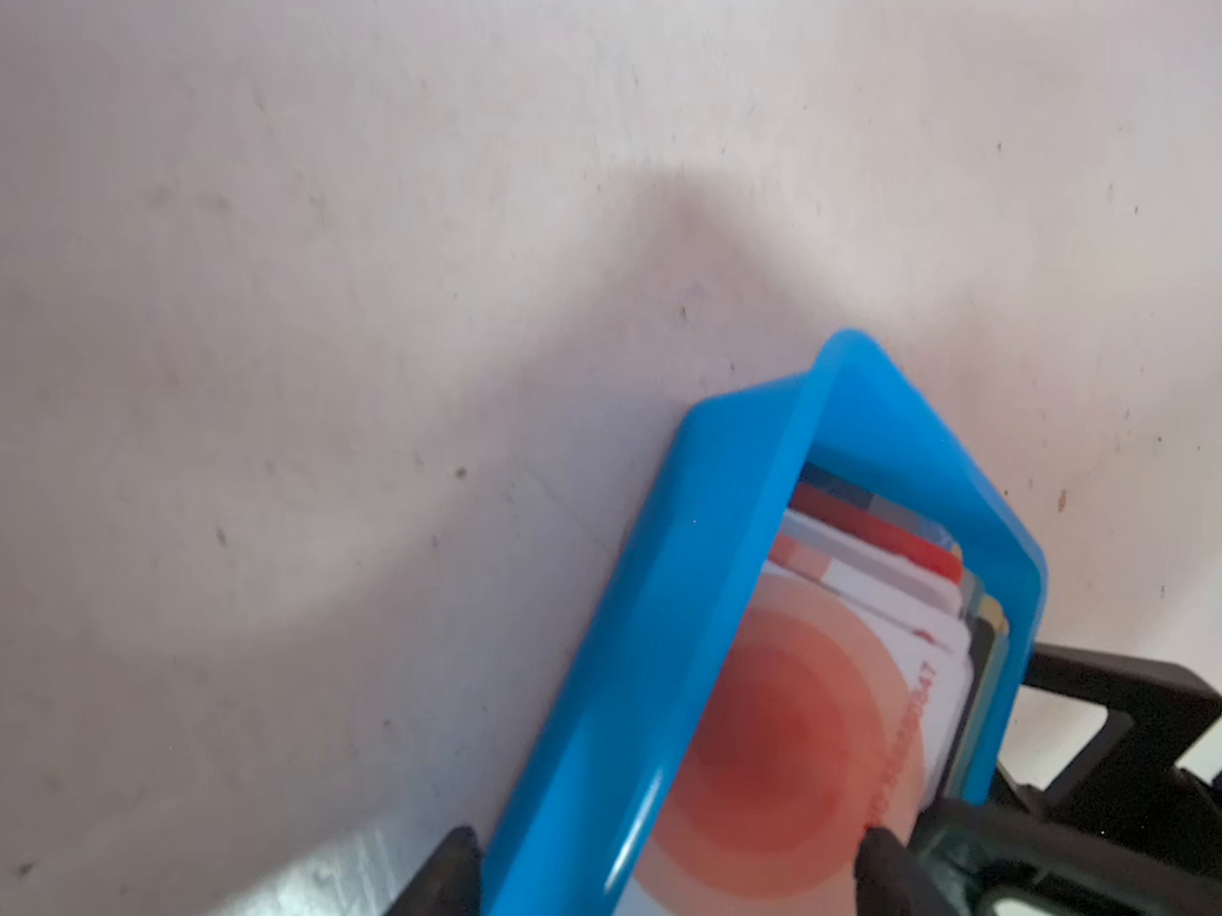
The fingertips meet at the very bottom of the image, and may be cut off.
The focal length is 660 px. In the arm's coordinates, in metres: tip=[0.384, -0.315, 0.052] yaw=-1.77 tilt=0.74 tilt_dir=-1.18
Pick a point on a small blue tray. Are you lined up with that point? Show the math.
Small blue tray: at (610, 734)
Where the gripper would land if lowered vertically: (666, 877)
Offset right in the image ≈ -0.003 m
Offset up in the image ≈ 0.017 m
Image right, in the arm's axes = (cos(yaw), sin(yaw)) = (cos(-1.77), sin(-1.77)) = (-0.198, -0.980)
Image up, in the arm's axes = (-sin(yaw), cos(yaw)) = (0.980, -0.198)
Move = offset right × image right + offset up × image up = -0.003 × (-0.198, -0.980) + 0.017 × (0.980, -0.198) = (0.017, 0.000) m
Goal = tip + move = (0.384, -0.315) + (0.017, 0.000) = (0.401, -0.315) m
Length of the move = √(0.017² + 0.000²) = 0.017 m
Lined up (within 0.02 m)? 0.017 < 0.02, so yes
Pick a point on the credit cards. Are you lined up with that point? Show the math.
Credit cards: at (783, 734)
Where the gripper would land if lowered vertically: (666, 877)
Offset right in the image ≈ 0.018 m
Offset up in the image ≈ 0.016 m
Image right, in the arm's axes = (cos(yaw), sin(yaw)) = (cos(-1.77), sin(-1.77)) = (-0.198, -0.980)
Image up, in the arm's axes = (-sin(yaw), cos(yaw)) = (0.980, -0.198)
Move = offset right × image right + offset up × image up = 0.018 × (-0.198, -0.980) + 0.016 × (0.980, -0.198) = (0.012, -0.021) m
Goal = tip + move = (0.384, -0.315) + (0.012, -0.021) = (0.396, -0.336) m
Length of the move = √(0.012² + (-0.021)²) = 0.024 m
Lined up (within 0.02 m)? 0.024 ≥ 0.02, so no
